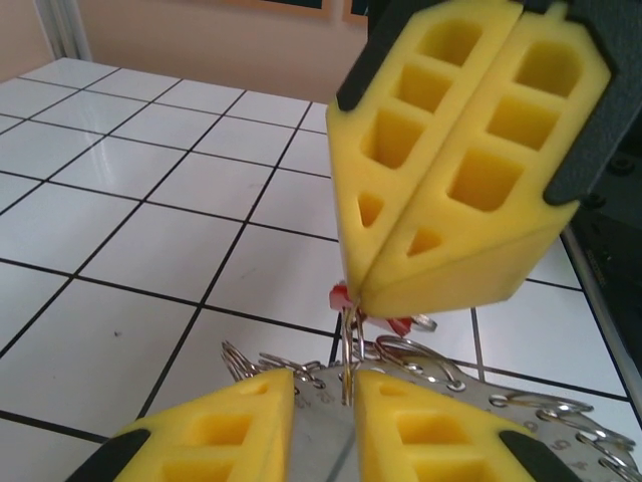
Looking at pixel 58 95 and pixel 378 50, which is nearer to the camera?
pixel 378 50

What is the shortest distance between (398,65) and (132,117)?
0.491 meters

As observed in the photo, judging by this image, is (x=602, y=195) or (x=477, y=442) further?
(x=602, y=195)

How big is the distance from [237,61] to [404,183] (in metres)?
0.628

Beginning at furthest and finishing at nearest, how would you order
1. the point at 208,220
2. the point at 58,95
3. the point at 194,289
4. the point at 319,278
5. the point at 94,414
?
the point at 58,95
the point at 208,220
the point at 319,278
the point at 194,289
the point at 94,414

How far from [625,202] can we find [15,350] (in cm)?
31.7

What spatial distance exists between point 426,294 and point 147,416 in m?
0.208

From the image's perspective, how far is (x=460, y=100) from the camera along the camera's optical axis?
7.5cm

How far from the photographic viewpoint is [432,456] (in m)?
0.059

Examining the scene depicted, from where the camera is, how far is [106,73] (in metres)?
0.580

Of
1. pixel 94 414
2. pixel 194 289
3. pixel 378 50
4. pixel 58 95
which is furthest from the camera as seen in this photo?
pixel 58 95

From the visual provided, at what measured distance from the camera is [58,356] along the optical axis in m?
0.245

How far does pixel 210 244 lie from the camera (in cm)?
33.4

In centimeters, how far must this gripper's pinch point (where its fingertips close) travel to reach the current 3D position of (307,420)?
14.2

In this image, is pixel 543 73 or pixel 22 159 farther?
pixel 22 159

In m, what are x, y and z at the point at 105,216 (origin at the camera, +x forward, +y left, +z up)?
(0.347, 0.188, 0.024)

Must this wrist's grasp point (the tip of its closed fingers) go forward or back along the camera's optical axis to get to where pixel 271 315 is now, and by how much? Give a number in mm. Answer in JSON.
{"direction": "forward", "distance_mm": 192}

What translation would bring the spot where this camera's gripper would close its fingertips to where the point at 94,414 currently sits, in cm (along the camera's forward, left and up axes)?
(12.8, 12.8, -6.2)

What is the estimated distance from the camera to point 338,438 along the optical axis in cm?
21.5

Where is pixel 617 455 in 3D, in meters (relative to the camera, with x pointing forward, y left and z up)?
(0.232, -0.175, -0.125)

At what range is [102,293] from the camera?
11.21 inches

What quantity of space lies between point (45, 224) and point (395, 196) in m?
0.356

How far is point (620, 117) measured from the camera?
0.066 meters

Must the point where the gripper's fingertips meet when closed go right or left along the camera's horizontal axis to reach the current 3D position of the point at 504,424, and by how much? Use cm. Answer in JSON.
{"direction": "right", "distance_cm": 3.0}

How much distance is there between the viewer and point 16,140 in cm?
42.4

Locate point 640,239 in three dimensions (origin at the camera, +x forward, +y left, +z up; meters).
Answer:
(0.325, -0.266, 0.003)
